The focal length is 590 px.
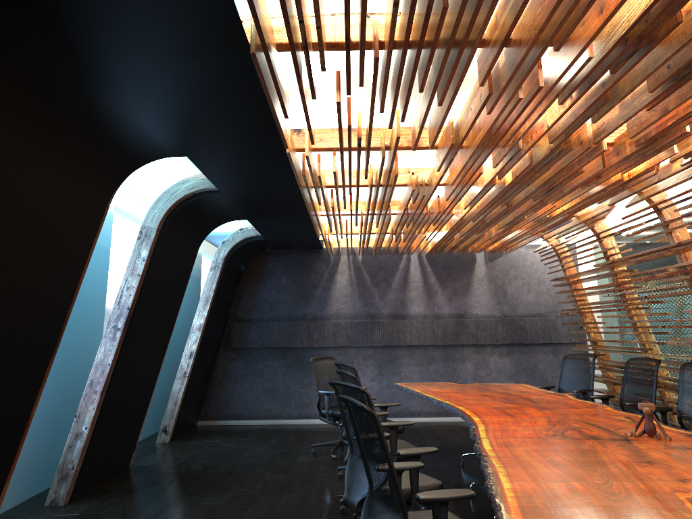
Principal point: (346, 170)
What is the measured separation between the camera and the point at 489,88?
3.51 m

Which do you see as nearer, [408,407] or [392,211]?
[392,211]

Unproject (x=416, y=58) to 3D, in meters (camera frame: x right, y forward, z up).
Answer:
(0.36, 3.03, 0.57)

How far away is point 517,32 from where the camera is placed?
312cm

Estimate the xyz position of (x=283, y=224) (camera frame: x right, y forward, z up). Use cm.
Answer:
(-88, 834, -75)

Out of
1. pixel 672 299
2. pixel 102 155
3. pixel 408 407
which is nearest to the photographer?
pixel 102 155

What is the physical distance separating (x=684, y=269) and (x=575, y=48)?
12.7ft

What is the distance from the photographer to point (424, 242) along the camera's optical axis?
10081mm

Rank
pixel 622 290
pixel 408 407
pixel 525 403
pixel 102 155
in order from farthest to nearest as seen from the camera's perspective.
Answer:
1. pixel 408 407
2. pixel 622 290
3. pixel 525 403
4. pixel 102 155

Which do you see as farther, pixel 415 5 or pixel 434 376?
pixel 434 376

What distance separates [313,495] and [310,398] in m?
4.75

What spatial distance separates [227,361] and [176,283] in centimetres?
395

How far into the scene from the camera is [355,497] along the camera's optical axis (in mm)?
3943

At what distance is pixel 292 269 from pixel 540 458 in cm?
788

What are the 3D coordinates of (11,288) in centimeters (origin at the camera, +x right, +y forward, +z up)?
(-221, 392, -78)

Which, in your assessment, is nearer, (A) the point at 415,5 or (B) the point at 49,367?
(A) the point at 415,5

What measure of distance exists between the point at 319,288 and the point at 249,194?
16.1ft

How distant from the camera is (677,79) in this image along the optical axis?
3.35 metres

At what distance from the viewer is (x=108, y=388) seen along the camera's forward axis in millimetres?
6006

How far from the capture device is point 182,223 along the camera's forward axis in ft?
22.5

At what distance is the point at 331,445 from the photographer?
785 centimetres

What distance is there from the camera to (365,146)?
483cm

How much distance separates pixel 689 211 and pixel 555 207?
2295 mm
